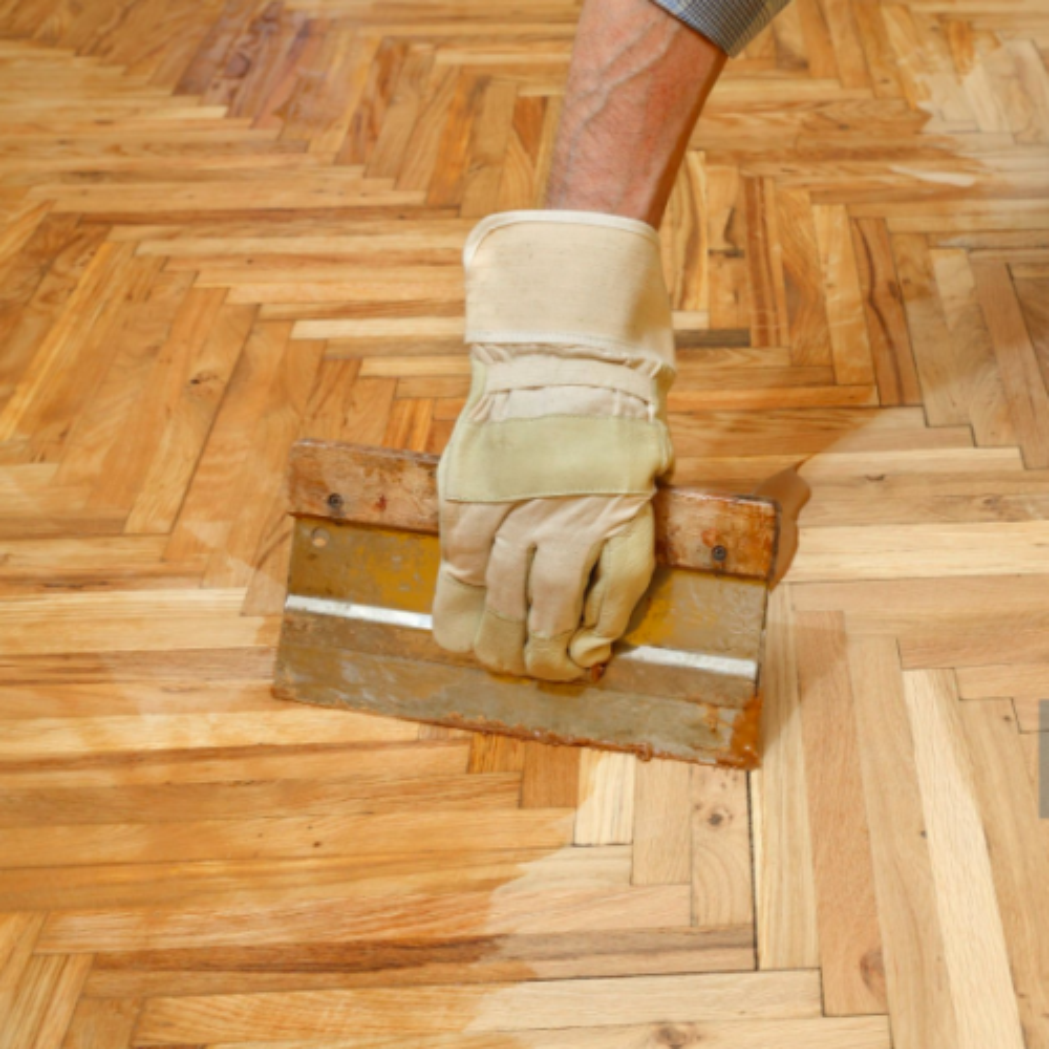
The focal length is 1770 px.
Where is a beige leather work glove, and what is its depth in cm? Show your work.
Location: (557, 443)
Edges: (531, 674), (577, 212)
Size in the image = sqrt((577 - 531)^2 + (674 - 212)^2) = 464 px
Real size: about 24.4 cm
Depth = focal length * real size / size in the image = 1770 * 24.4 / 464 = 93.1 cm
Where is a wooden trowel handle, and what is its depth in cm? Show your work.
Location: (416, 508)
Edges: (290, 475), (777, 538)
Size in the image = sqrt((777 - 290)^2 + (538 - 475)^2) = 491 px
Real size: about 27.4 cm
Depth = focal length * real size / size in the image = 1770 * 27.4 / 491 = 98.8 cm
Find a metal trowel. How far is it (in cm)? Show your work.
Location: (431, 684)
Edges: (288, 584), (762, 651)
Size in the image = sqrt((762 - 288)^2 + (651 - 584)^2) = 479 px
Real size: about 27.1 cm
Depth = focal length * real size / size in the image = 1770 * 27.1 / 479 = 100.1 cm
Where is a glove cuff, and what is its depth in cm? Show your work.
Location: (569, 286)
Edges: (464, 263), (670, 309)
Size in the image = sqrt((670 - 464)^2 + (309 - 263)^2) = 211 px
Real size: about 11.0 cm
Depth = focal length * real size / size in the image = 1770 * 11.0 / 211 = 92.3 cm
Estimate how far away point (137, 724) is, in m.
1.038
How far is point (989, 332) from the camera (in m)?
1.258
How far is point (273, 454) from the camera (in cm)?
120.1
